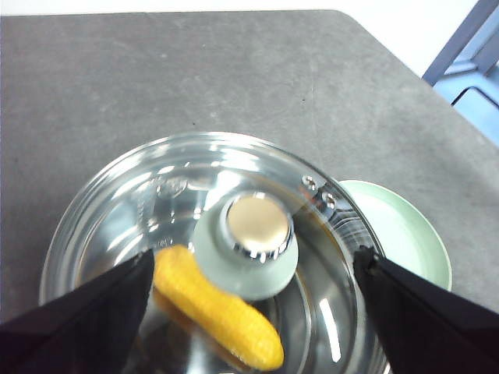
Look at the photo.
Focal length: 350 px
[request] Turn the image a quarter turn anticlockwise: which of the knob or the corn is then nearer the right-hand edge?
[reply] the corn
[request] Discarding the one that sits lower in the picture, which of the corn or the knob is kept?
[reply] the knob
